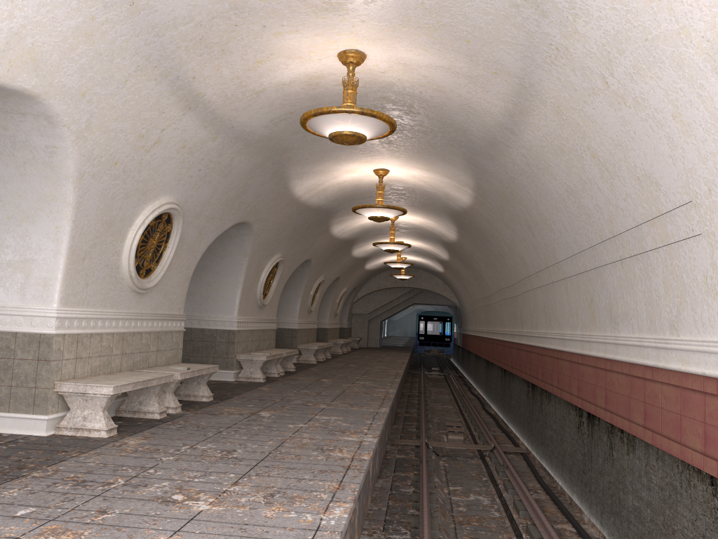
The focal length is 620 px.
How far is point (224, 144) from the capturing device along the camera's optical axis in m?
7.78

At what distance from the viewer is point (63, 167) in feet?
18.7

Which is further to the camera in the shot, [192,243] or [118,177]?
[192,243]

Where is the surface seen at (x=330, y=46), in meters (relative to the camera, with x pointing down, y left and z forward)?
(-2.26, 0.29, 6.31)

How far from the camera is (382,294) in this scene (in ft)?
103

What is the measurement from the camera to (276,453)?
567 centimetres

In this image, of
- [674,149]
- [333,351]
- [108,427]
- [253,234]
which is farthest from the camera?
[333,351]

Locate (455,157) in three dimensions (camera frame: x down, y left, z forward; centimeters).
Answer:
(-167, -144, 930)

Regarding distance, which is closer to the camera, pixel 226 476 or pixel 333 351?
pixel 226 476

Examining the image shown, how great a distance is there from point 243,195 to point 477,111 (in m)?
4.10

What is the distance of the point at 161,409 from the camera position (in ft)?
24.0

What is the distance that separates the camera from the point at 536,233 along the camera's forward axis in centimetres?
913

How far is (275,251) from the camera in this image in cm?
1328

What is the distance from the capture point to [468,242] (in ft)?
49.9

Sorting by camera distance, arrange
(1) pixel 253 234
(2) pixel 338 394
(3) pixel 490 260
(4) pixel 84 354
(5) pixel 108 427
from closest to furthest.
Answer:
(5) pixel 108 427 < (4) pixel 84 354 < (2) pixel 338 394 < (1) pixel 253 234 < (3) pixel 490 260

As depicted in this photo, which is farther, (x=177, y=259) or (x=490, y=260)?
(x=490, y=260)

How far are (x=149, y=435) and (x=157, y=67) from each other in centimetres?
355

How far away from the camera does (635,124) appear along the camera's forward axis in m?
4.65

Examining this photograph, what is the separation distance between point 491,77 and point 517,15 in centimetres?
129

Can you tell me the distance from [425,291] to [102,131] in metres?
27.6

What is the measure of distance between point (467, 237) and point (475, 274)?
3697mm

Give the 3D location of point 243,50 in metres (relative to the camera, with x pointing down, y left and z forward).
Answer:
(-2.12, 1.12, 6.05)

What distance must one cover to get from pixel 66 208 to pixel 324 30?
3001mm
